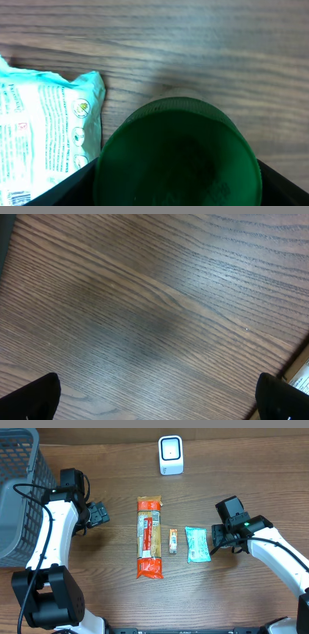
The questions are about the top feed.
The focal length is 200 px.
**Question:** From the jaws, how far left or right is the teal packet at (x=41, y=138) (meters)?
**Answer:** 0.09 to the left

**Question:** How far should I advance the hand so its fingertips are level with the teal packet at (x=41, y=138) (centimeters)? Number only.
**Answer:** 4

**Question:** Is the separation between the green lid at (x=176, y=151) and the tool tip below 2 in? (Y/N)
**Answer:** Y

